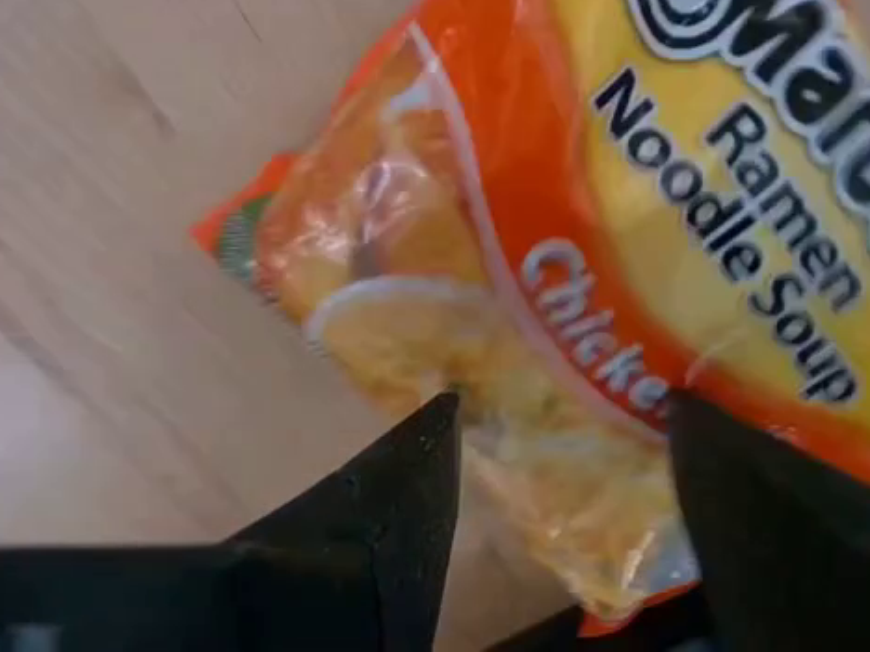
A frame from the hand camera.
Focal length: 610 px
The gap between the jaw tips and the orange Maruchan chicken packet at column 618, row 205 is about 3.9 centimetres.
